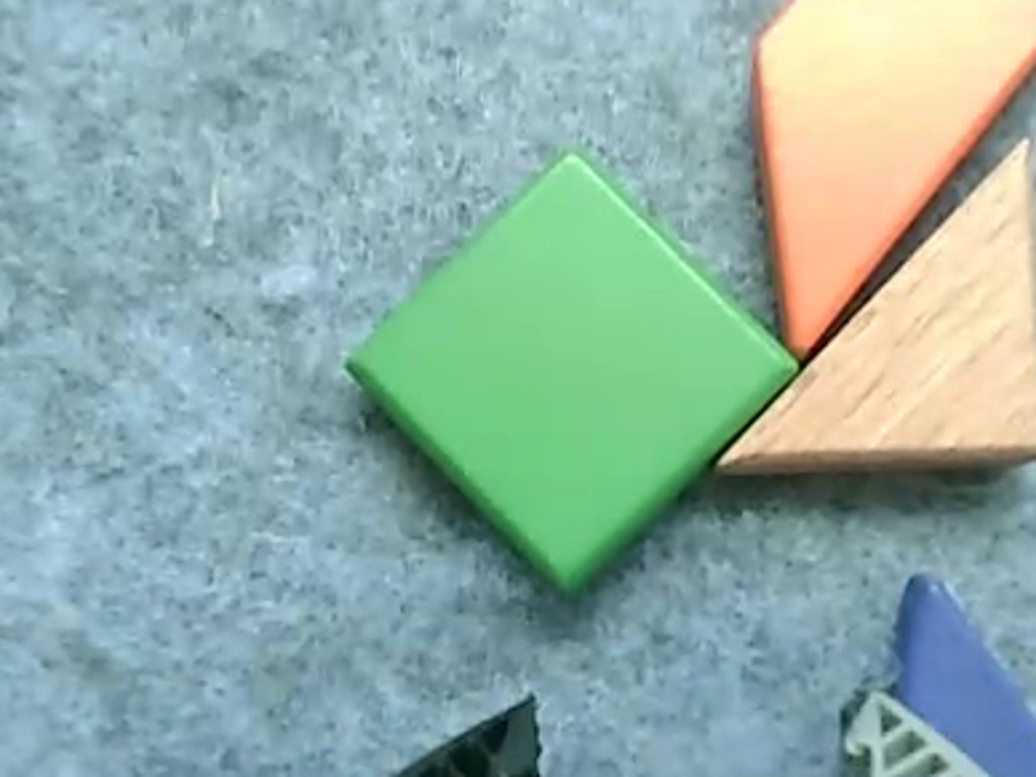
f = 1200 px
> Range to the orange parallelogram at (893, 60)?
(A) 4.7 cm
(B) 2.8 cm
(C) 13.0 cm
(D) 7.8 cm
(C)
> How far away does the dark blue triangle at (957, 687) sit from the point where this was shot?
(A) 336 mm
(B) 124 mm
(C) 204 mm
(B)
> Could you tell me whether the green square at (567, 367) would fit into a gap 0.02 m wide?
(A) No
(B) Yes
(A)
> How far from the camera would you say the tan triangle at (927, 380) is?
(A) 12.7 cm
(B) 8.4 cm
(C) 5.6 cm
(A)
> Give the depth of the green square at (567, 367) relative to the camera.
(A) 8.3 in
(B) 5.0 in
(B)
